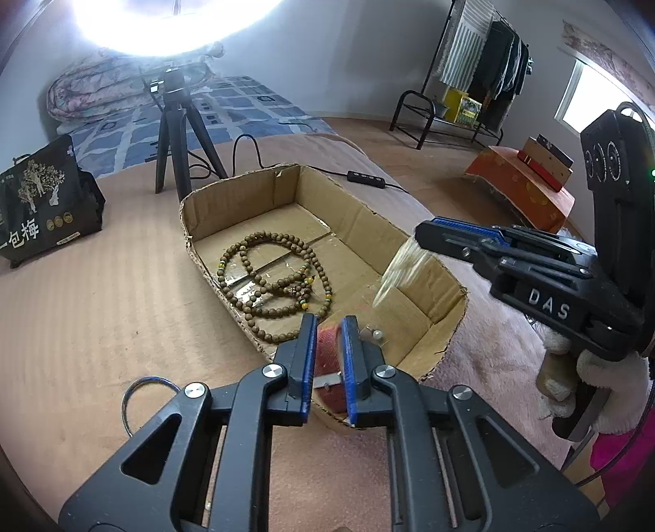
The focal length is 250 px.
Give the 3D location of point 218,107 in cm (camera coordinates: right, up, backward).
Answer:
(-34.6, 47.4, -63.6)

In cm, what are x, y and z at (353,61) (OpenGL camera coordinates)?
(18.0, 139.1, -137.4)

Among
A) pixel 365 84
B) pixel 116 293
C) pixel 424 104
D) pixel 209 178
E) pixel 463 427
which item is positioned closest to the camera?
pixel 463 427

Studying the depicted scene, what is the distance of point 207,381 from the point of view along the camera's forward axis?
0.566 feet

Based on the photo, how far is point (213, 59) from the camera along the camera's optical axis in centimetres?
67.4

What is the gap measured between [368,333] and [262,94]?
0.98 metres

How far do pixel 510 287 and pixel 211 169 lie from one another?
1.367 feet

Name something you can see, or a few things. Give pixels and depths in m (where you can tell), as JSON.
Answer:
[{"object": "black tripod", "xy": [172, 135], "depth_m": 0.216}, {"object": "open cardboard box", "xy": [369, 229], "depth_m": 0.274}, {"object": "reddish copper bangle", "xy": [328, 348]}, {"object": "metal ring", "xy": [139, 393]}, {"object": "pale shiny bracelet", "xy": [395, 270]}, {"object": "long wooden bead necklace", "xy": [270, 282]}]

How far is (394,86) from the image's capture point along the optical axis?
1671 mm

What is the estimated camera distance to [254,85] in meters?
0.92

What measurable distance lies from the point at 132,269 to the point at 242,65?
4.751 ft

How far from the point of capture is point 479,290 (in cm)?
31.1

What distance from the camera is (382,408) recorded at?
0.07 metres

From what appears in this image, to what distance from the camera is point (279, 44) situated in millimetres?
1077

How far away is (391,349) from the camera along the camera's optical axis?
222 mm

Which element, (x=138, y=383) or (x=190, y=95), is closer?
(x=138, y=383)

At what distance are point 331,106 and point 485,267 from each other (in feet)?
6.17

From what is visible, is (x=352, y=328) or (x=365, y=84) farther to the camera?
(x=365, y=84)
